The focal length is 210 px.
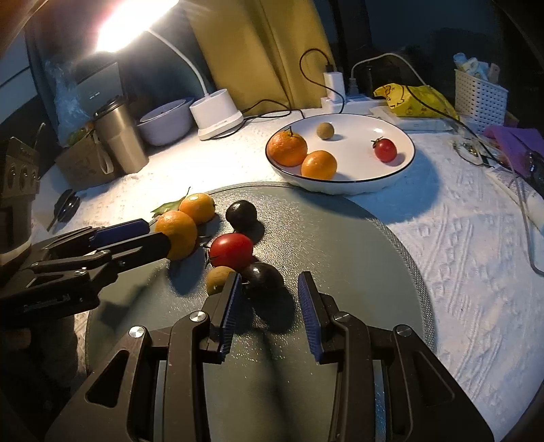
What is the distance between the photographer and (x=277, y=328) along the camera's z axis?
0.122 meters

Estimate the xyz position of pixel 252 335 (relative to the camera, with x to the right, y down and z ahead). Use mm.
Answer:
(-11, 74, 122)

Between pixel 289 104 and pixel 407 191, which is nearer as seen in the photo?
pixel 407 191

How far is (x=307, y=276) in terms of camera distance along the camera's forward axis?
112mm

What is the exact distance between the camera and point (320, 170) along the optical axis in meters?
0.187

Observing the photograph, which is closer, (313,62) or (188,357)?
(188,357)

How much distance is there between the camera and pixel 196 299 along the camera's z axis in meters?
0.150

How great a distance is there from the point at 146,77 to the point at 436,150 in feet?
2.182

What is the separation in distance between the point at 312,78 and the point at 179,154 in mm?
307

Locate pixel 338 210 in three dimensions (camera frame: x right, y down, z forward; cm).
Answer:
(6.2, -1.0, 18.1)

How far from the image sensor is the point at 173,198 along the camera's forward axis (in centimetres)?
26.2

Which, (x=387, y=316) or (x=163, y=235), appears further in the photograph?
(x=163, y=235)

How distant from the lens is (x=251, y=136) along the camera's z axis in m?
0.350

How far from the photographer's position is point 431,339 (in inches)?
3.42

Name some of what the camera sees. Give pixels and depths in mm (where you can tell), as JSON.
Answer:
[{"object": "white plate", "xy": [404, 163]}, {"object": "dark plum", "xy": [263, 275], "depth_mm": 128}]

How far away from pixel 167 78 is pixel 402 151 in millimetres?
559

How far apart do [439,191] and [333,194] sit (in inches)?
4.86

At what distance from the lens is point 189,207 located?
190 millimetres
